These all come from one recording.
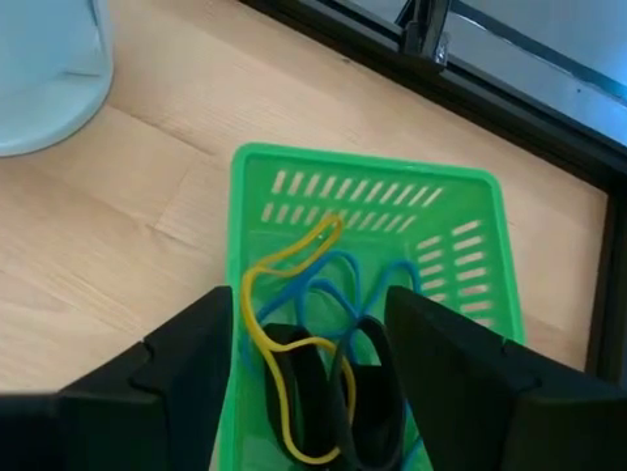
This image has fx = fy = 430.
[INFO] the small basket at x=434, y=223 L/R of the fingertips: right
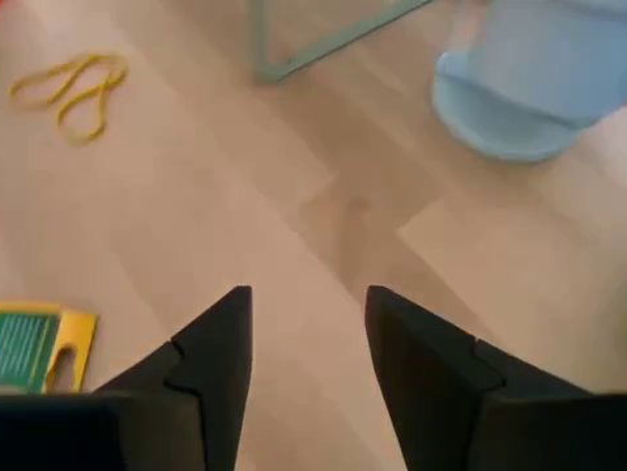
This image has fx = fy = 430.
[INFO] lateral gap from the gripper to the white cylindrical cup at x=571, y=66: 13.8 centimetres right
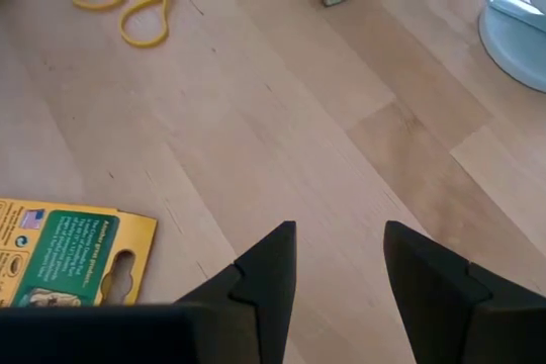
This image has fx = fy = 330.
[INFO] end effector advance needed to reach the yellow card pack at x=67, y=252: 3.7 centimetres
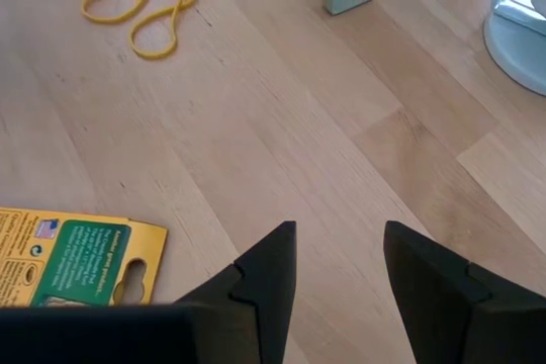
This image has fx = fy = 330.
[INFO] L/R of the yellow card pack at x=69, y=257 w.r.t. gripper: left
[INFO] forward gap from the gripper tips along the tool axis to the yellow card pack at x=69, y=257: 3.9 centimetres
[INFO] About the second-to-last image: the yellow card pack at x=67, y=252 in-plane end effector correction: 12.8 centimetres left, then 3.1 centimetres down
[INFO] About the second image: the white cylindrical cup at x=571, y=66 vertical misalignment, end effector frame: 6.0 centimetres up
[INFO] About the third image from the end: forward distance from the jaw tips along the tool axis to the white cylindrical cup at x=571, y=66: 13.2 centimetres
